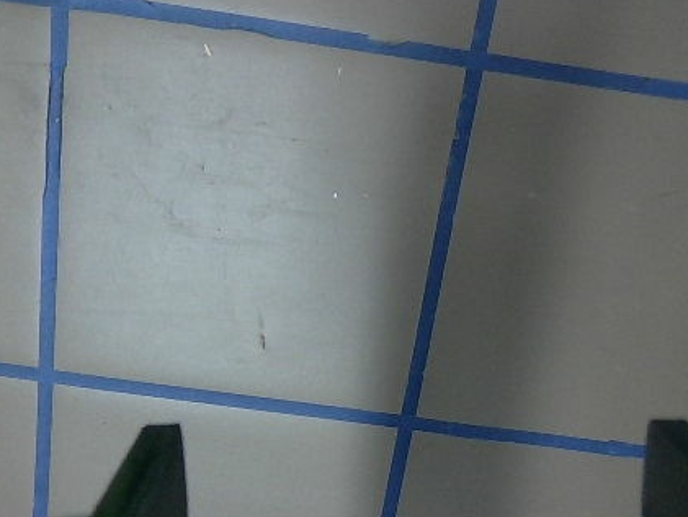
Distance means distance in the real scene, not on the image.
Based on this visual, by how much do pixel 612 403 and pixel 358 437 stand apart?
17.0cm

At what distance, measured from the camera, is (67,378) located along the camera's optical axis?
1.657ft

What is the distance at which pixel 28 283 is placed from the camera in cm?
48.6

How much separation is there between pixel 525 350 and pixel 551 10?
0.692ft

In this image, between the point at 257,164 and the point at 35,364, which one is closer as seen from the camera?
the point at 257,164

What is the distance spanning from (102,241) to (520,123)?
26.5 centimetres

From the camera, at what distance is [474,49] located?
1.442ft

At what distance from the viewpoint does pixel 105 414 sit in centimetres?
51.3

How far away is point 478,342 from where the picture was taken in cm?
49.4

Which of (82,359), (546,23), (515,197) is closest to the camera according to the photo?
(546,23)

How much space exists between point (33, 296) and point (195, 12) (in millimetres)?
206

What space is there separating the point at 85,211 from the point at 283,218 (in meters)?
0.121

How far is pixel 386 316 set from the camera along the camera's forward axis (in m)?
0.489

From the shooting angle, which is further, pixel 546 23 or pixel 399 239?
pixel 399 239

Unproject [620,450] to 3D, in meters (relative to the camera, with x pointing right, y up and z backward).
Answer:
(0.188, -0.130, -0.517)

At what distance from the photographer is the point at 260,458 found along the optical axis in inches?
20.52

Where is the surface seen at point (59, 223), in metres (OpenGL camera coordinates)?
(-0.175, 0.022, -0.473)

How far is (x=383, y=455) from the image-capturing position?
1.705ft

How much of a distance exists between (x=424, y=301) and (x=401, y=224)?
5.3 cm

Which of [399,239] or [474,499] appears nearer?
[399,239]

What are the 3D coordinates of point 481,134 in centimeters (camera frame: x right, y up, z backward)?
(8.2, 7.4, -45.4)

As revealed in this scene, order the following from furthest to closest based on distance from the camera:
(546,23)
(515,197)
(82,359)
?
(82,359) → (515,197) → (546,23)

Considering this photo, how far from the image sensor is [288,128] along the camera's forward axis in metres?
0.454
